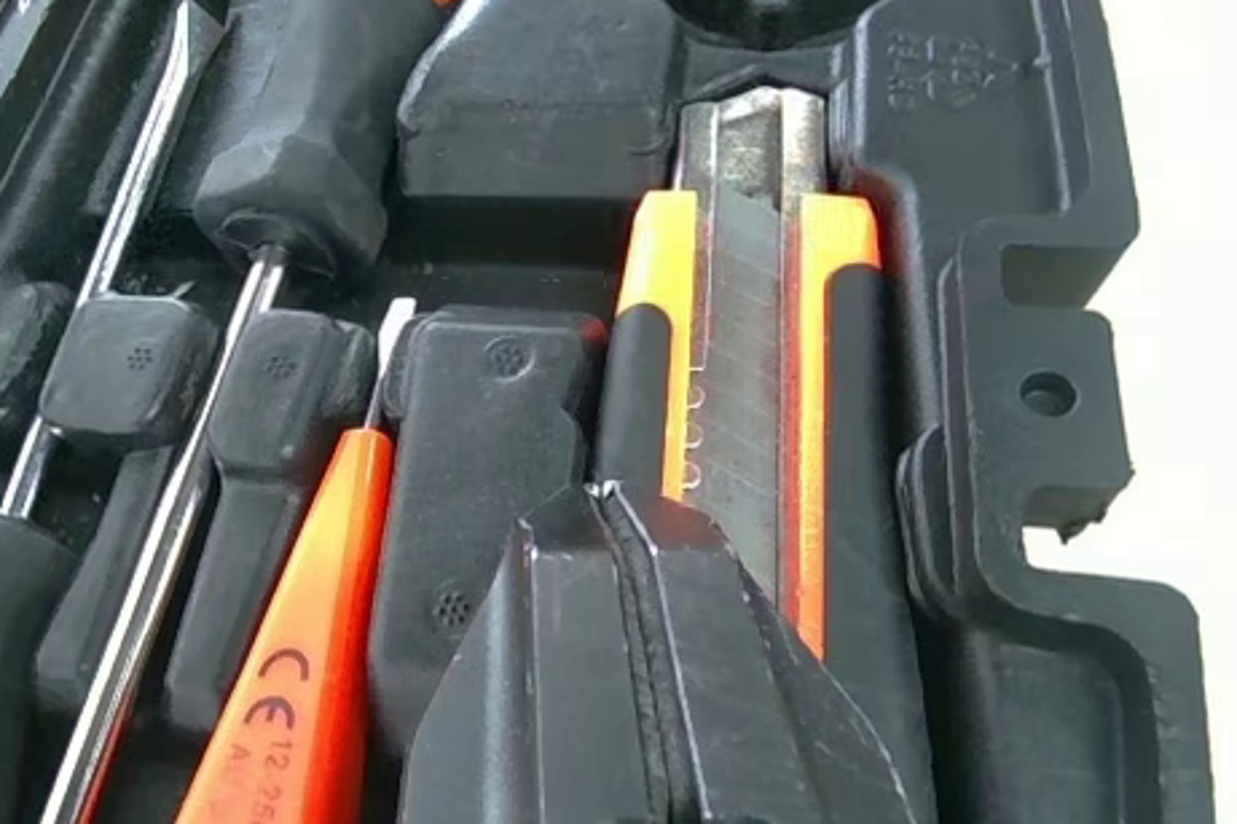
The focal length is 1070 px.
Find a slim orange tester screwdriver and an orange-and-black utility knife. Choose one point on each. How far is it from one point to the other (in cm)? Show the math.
Slim orange tester screwdriver: at (291, 736), depth ≈ 10.0 cm
Orange-and-black utility knife: at (747, 334), depth ≈ 11.6 cm
Difference across the image ≈ 6.1 cm
Depth difference = 11.6 − 10.0 = 1.6 cm
Distance = √(difference across the image² + depth difference²) = √(6.1² + 1.6²) = 6.3 cm
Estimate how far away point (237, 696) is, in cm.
10.3
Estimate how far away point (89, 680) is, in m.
0.110
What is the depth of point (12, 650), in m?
0.111
